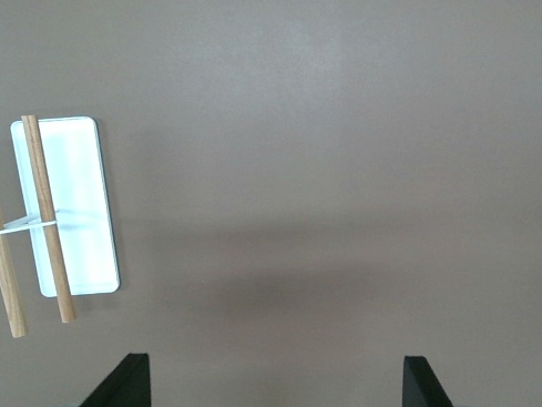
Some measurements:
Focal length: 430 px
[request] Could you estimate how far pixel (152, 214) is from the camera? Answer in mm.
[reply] about 594 millimetres
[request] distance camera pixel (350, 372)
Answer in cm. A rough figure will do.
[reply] about 63 centimetres
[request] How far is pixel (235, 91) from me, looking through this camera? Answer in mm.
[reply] about 561 millimetres
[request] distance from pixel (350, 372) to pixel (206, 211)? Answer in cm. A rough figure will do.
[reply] about 32 centimetres
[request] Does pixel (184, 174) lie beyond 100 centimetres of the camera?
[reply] nope
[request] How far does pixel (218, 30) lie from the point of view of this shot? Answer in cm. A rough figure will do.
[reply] about 55 centimetres
